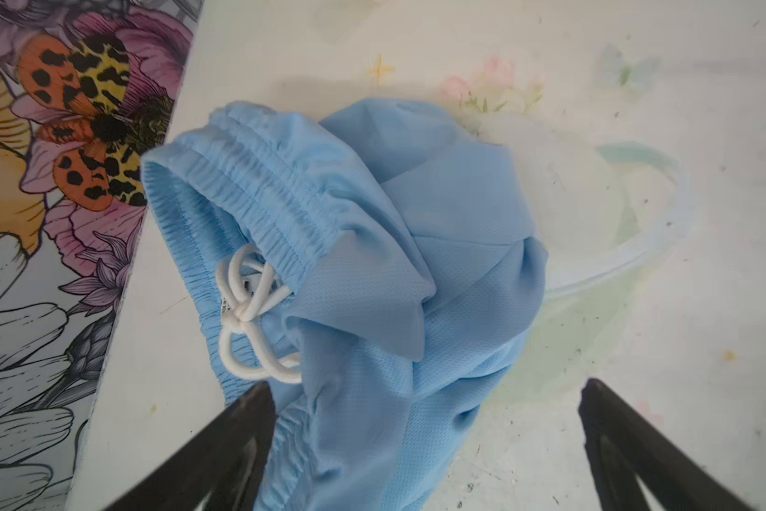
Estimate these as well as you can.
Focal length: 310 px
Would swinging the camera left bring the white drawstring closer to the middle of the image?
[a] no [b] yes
[b]
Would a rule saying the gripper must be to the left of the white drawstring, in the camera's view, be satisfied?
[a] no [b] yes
[a]
